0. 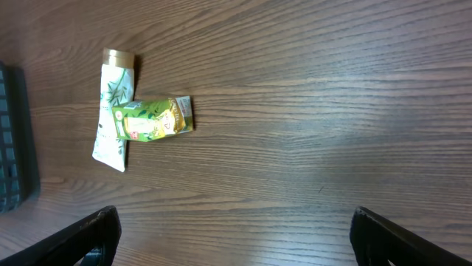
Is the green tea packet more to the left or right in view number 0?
Left

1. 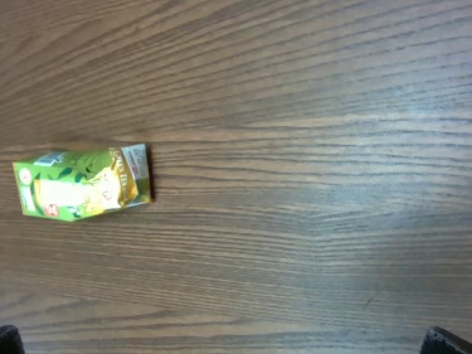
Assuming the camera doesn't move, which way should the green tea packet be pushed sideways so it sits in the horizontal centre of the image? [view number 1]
Right

